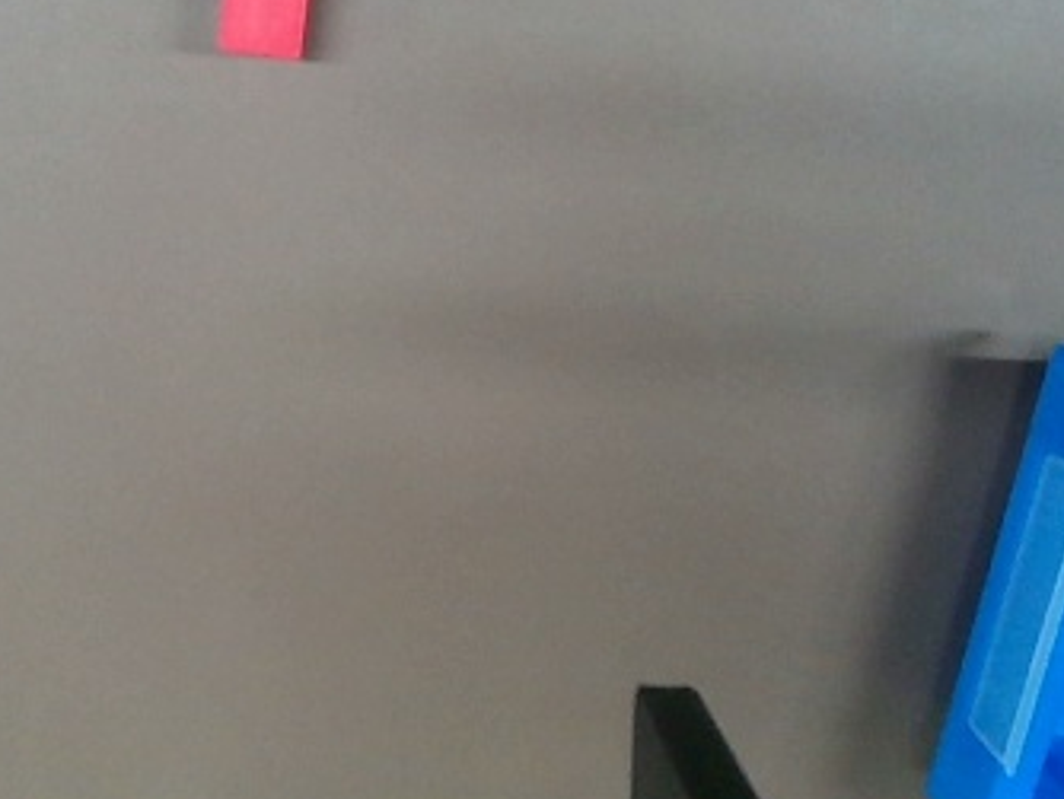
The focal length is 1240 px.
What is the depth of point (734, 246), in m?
0.574
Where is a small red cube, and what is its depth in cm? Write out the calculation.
Pixel: (266, 1)
Edges: (221, 10), (307, 17)
Span in the image = √((307 − 221)² + (17 − 10)²) = 86 px
Actual span ≈ 3.6 cm
Depth = focal length × actual span ÷ span in the image = 1240 × 3.6 ÷ 86 = 51.9 cm
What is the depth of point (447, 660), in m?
0.632
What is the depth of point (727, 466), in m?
0.603
